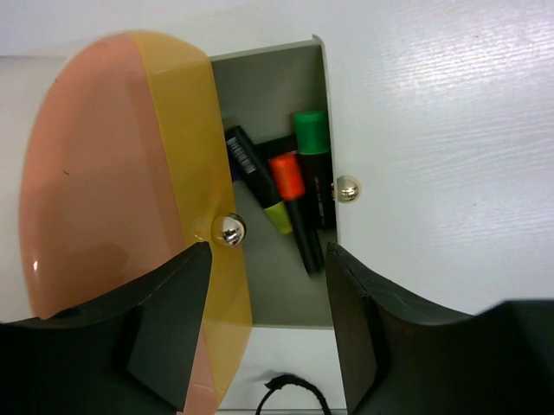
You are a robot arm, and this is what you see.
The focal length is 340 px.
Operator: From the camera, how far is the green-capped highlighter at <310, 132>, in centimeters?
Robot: 26.0 cm.
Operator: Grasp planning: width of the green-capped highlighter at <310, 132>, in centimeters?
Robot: 2.5 cm.
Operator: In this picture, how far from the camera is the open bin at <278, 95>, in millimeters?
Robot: 264 mm.
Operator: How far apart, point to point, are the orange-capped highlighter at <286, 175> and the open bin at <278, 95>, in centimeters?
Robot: 6.3 cm.
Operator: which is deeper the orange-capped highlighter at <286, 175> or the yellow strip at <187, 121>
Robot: The orange-capped highlighter.
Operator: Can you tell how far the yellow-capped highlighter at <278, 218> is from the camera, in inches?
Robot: 11.8 in.
